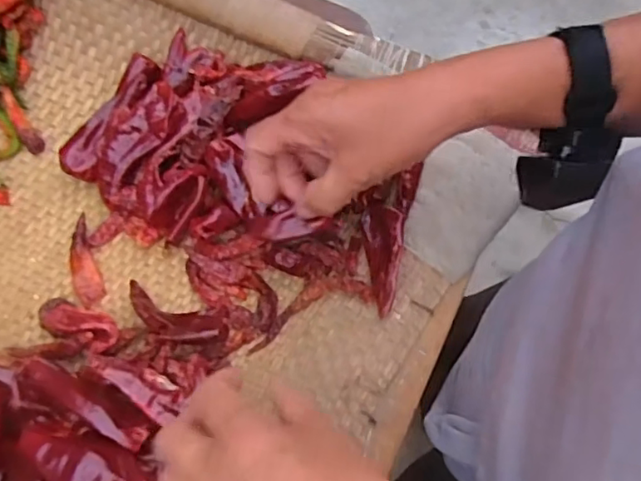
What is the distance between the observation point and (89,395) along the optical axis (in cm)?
35.8

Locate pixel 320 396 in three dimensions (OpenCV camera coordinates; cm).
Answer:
(0.0, 10.6, 39.6)

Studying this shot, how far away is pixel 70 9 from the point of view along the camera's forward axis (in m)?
0.508

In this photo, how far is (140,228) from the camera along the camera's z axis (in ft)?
1.502

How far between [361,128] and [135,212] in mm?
218

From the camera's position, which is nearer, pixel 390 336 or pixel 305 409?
pixel 305 409

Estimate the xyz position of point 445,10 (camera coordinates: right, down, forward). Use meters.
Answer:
(0.371, -0.684, 1.738)

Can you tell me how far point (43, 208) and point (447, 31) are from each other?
1459 millimetres

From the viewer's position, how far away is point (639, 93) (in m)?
0.322

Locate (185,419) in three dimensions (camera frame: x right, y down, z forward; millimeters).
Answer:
(-71, 94, 308)

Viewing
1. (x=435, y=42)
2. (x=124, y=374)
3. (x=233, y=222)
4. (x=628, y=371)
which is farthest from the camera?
(x=435, y=42)

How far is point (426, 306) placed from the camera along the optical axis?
16.60 inches

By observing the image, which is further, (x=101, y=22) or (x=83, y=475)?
(x=101, y=22)

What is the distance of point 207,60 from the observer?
477mm

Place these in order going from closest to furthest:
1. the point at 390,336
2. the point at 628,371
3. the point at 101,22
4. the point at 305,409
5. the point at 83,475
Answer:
1. the point at 628,371
2. the point at 305,409
3. the point at 83,475
4. the point at 390,336
5. the point at 101,22

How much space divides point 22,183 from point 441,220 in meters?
0.345

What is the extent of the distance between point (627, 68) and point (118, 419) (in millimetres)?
355

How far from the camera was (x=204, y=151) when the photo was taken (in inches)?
18.06

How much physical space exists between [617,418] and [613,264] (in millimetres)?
68

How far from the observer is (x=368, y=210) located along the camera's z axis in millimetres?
440

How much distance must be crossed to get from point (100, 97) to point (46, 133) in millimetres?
56

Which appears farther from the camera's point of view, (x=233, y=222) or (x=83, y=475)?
(x=233, y=222)

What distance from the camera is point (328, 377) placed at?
403 mm
